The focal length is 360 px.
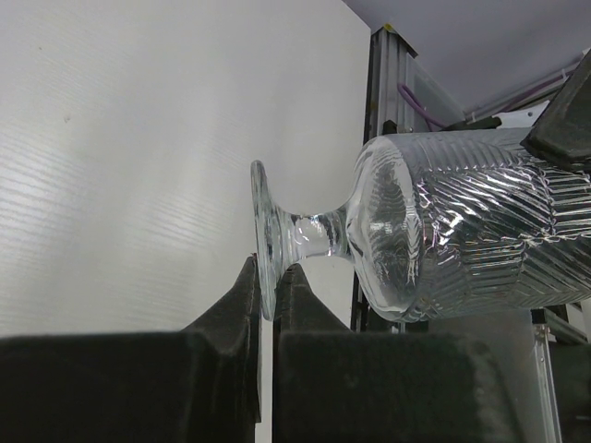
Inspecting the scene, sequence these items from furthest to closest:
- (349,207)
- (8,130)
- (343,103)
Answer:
(343,103), (8,130), (349,207)

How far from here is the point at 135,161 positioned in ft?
0.952

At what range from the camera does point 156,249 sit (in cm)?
28.6

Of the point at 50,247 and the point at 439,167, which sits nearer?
the point at 439,167

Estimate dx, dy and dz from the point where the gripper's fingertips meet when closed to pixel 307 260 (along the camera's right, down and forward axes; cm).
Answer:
(1.6, 1.9, 24.0)

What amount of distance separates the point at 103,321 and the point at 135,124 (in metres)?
0.158

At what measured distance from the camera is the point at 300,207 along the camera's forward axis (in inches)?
15.79

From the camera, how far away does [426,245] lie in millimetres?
105

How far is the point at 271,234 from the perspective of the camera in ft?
0.391

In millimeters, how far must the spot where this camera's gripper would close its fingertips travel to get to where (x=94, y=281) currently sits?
172

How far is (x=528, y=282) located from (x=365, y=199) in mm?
58

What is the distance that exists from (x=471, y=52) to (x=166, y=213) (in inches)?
25.12

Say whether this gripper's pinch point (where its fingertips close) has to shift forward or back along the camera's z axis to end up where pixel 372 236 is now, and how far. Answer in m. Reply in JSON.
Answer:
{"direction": "back", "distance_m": 0.031}

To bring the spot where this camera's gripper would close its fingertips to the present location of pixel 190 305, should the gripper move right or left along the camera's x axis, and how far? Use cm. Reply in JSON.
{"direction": "left", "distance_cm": 8.1}

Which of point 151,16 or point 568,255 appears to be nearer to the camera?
point 568,255

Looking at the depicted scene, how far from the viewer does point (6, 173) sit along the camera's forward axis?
0.233m

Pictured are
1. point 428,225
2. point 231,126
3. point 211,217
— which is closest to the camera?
point 428,225

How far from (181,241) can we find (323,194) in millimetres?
189

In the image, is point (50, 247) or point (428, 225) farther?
point (50, 247)

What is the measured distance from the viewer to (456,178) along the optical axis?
11.0 cm

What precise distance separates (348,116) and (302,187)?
0.516ft

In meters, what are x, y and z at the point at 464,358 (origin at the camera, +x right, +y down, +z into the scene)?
(0.015, 0.012, 0.032)

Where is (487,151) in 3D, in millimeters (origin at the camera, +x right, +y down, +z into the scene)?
(61, -24, 116)

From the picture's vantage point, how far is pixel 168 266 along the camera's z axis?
11.38 inches

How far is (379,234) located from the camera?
11.6cm

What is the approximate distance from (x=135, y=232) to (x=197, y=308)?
0.079 m

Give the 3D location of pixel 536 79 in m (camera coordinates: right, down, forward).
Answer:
(0.457, -0.280, 0.686)
